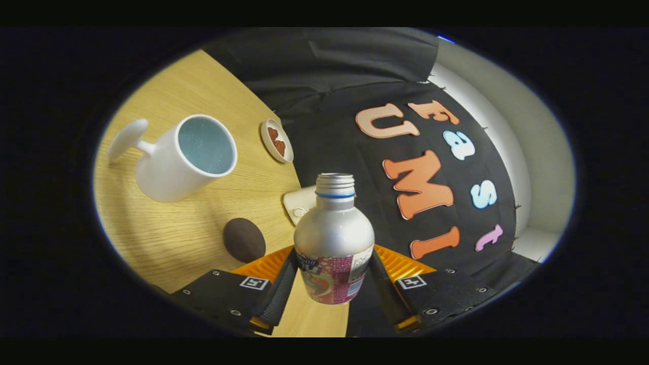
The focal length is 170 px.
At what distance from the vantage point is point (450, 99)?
74.1cm

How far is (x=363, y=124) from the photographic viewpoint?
0.840m

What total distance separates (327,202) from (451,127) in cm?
106.7

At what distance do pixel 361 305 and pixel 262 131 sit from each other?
1.115m

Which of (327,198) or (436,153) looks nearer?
(327,198)

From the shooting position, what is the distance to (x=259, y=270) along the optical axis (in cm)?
9.3

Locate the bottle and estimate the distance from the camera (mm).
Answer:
(334, 233), 105 mm

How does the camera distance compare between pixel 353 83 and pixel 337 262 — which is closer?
pixel 337 262

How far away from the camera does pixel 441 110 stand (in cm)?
75.8

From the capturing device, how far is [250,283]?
2.71 inches

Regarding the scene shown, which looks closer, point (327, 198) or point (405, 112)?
point (327, 198)

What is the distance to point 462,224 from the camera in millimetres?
692

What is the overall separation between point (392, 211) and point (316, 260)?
74.5cm

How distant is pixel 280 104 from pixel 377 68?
0.672 meters

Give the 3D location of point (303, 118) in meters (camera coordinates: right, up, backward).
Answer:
(-0.155, 0.486, -0.909)

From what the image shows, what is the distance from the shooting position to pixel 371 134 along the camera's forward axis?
0.828 meters

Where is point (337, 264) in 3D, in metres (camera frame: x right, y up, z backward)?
(0.006, -0.060, -0.104)

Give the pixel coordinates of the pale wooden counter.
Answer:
(167, 223)

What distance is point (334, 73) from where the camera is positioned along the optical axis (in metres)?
0.745
